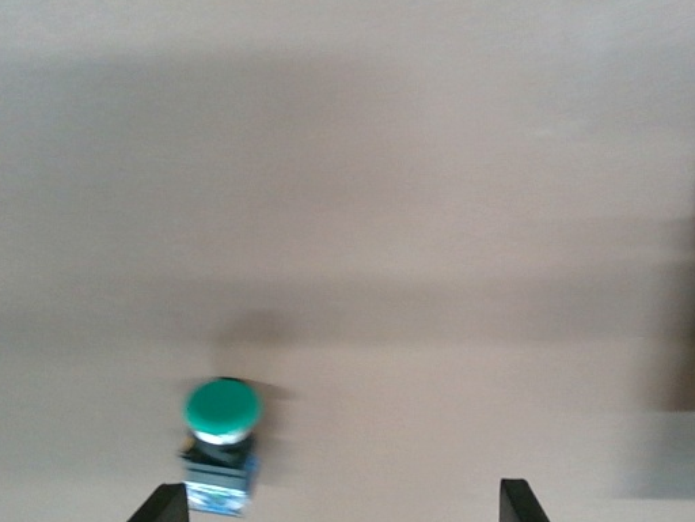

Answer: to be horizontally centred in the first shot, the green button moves right.
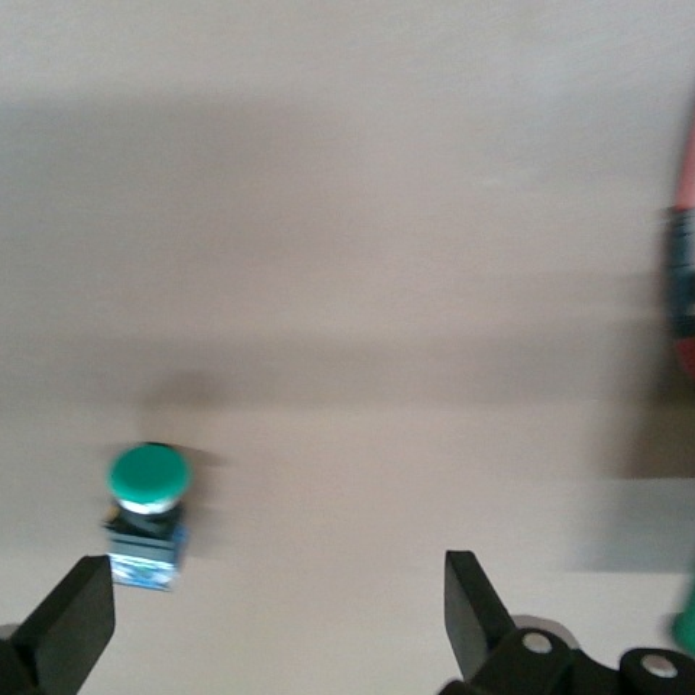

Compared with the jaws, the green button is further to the left in the image.
